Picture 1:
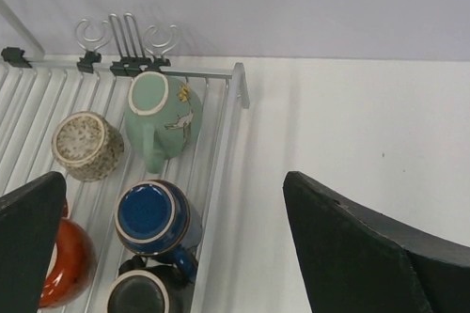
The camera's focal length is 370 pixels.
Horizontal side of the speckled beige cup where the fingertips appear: right
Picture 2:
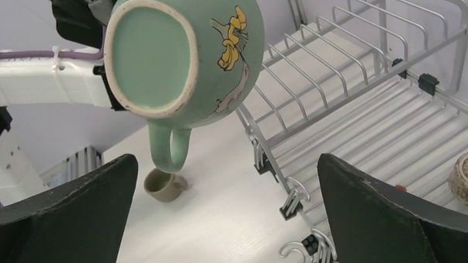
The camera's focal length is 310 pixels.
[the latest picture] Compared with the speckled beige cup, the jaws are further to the left in the image.
